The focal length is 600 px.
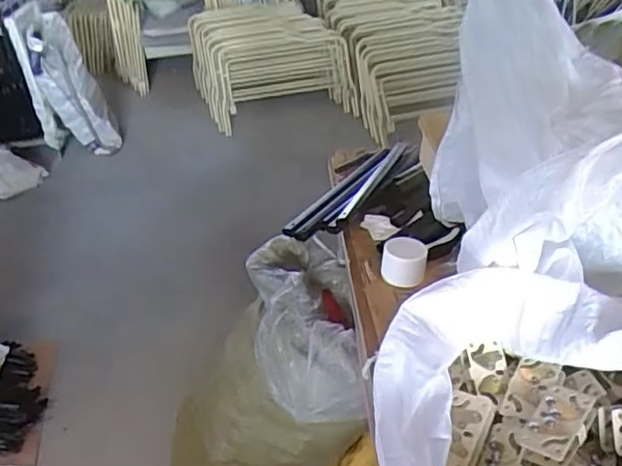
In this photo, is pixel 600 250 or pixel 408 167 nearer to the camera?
pixel 600 250

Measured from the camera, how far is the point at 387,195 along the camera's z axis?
1092 millimetres

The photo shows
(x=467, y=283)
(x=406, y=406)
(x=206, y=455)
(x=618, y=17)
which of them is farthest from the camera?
(x=206, y=455)

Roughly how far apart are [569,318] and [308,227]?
0.540 meters

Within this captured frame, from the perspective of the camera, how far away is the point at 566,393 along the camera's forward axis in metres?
0.573

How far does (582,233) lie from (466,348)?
0.675 ft

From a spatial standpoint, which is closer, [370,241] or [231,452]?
[370,241]

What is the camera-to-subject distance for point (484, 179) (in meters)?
0.666

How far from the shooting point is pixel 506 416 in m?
0.584

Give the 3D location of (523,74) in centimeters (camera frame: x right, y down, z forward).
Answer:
(24.7, -18.4, 69.1)

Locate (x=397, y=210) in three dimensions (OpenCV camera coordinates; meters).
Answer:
(0.153, -0.040, 1.059)

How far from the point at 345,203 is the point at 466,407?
1.730ft

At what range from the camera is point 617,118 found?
0.551 m

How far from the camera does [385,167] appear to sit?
3.734ft

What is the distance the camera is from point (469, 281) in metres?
0.608

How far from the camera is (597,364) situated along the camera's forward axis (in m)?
0.548

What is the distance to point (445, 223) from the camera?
97.1 cm

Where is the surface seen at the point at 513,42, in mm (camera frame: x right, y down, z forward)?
(234, -221, 688)

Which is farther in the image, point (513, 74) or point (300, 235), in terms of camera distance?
point (300, 235)

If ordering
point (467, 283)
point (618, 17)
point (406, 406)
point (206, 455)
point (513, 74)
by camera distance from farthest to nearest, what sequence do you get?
point (206, 455) → point (618, 17) → point (513, 74) → point (467, 283) → point (406, 406)

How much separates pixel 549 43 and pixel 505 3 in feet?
0.226

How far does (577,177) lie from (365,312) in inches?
15.66

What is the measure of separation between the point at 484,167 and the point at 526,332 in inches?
7.36
